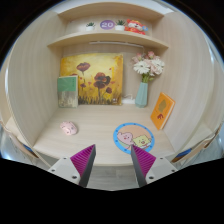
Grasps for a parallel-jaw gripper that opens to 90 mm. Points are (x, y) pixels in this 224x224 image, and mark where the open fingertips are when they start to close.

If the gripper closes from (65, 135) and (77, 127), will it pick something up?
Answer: Yes

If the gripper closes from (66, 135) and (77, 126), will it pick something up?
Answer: Yes

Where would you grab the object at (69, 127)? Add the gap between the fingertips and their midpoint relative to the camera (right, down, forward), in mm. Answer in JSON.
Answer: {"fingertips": [[64, 134], [75, 125]], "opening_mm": 89, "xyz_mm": [-222, 97, 420]}

